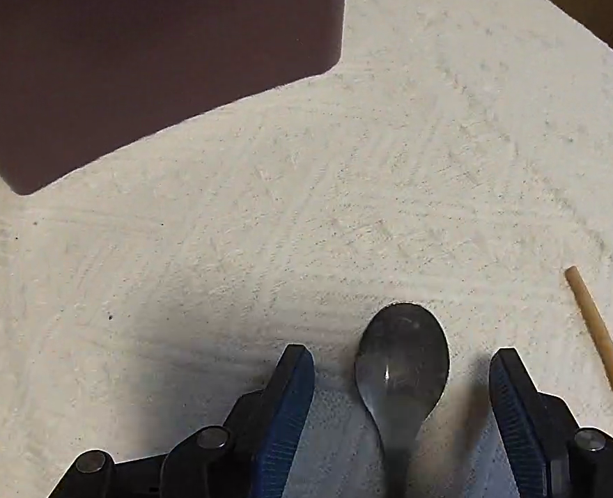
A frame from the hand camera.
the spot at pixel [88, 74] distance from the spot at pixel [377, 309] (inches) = 5.5
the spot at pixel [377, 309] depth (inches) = 5.3
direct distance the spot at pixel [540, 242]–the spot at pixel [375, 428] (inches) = 3.5
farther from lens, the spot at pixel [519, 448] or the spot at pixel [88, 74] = spot at pixel [88, 74]
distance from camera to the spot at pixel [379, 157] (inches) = 6.5
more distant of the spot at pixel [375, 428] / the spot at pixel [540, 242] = spot at pixel [540, 242]
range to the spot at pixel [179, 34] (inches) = 5.8
